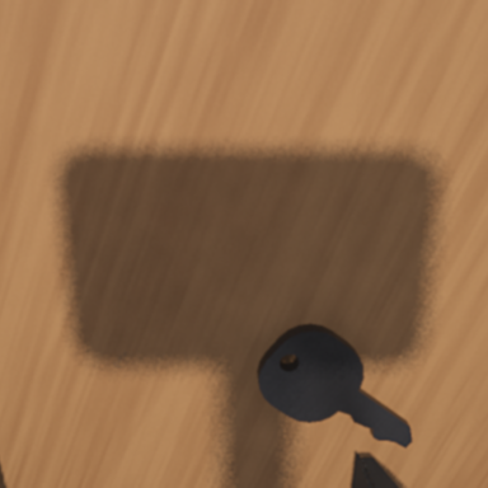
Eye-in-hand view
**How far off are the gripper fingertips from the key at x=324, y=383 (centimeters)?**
3.9 cm.

